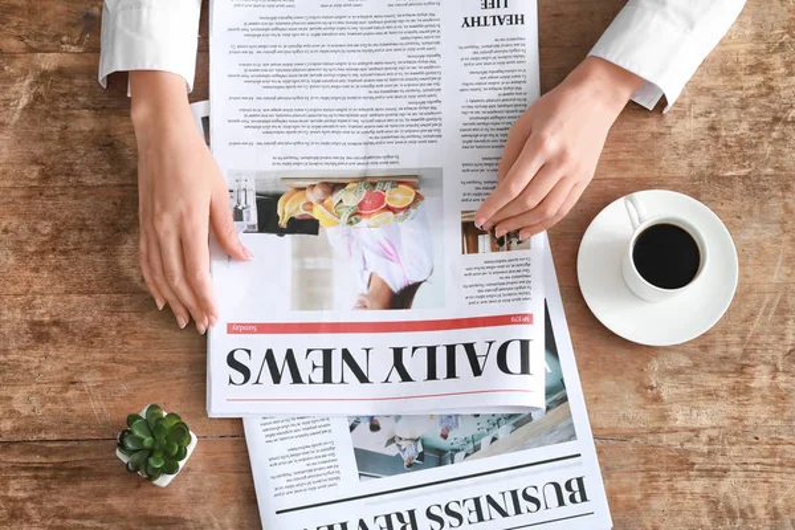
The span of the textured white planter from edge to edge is 6.6 cm.
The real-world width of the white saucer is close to 14.9 cm.
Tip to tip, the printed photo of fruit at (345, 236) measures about 20.0 cm.
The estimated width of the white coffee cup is 7.4 cm.
